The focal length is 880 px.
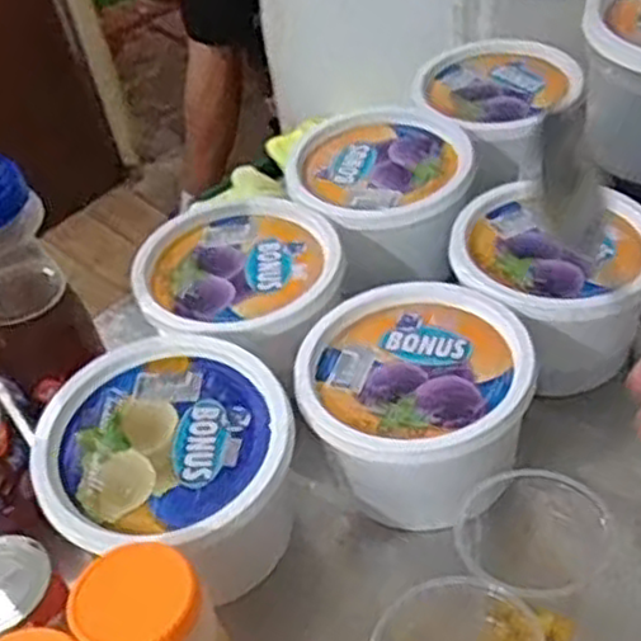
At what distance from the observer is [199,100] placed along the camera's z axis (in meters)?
2.419

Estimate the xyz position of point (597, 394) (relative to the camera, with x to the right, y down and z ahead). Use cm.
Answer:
(24.0, 6.4, 73.7)

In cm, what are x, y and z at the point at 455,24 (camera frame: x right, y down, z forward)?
(22.4, -46.6, 147.7)

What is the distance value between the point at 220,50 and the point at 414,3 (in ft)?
2.986

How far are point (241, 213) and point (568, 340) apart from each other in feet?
1.052

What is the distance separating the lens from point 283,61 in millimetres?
1928

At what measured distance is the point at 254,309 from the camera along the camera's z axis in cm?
73.9

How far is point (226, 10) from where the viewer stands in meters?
2.241

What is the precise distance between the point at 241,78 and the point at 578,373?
5.897 ft

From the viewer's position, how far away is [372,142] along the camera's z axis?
2.997ft

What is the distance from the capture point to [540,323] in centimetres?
68.4

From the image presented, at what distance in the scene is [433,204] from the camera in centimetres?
80.8

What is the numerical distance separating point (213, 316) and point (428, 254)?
22.3 centimetres

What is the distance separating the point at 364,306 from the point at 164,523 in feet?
0.793

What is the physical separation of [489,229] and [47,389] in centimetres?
37.9

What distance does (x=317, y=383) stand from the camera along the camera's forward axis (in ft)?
2.127

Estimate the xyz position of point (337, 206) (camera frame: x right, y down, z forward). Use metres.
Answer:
(0.019, -0.100, 0.826)

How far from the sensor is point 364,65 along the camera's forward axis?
1746 millimetres
